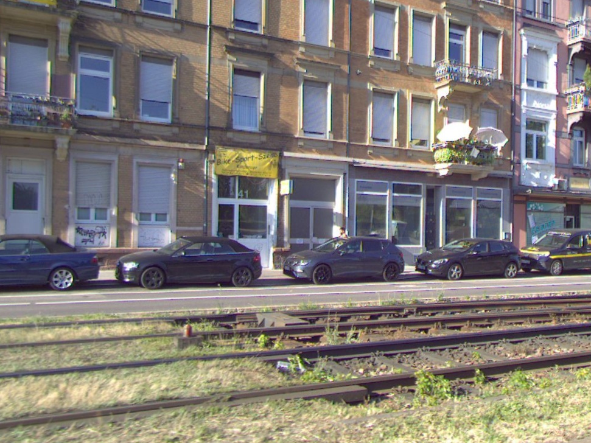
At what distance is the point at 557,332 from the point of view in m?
8.23

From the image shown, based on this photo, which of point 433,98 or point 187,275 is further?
point 433,98

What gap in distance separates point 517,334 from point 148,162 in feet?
54.3

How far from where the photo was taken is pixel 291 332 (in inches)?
323

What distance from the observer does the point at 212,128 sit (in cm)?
2253

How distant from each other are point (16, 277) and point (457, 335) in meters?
12.4

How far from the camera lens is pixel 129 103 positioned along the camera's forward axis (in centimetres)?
2149

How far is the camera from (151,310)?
33.9 ft

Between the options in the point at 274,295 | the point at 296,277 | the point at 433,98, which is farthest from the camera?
the point at 433,98

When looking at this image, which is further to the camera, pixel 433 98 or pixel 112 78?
pixel 433 98

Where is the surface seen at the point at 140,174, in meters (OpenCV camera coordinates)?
(-5.37, -1.58, 21.79)

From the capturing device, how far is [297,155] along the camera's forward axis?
23.8 meters

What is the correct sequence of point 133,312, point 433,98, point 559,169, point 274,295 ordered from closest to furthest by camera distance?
point 133,312 → point 274,295 → point 433,98 → point 559,169

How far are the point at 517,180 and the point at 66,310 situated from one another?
76.7ft

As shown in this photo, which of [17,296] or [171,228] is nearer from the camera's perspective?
[17,296]

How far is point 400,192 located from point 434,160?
2.14 m

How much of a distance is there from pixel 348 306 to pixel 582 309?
413 cm

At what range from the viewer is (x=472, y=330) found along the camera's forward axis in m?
8.66

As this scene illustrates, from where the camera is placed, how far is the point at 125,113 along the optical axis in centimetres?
2148

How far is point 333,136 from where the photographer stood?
2457 centimetres

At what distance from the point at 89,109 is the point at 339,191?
969 centimetres

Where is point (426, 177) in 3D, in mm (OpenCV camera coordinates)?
(5957, -1885, 26564)

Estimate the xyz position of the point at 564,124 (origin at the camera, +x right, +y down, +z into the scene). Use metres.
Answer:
(14.08, -4.89, 30.08)
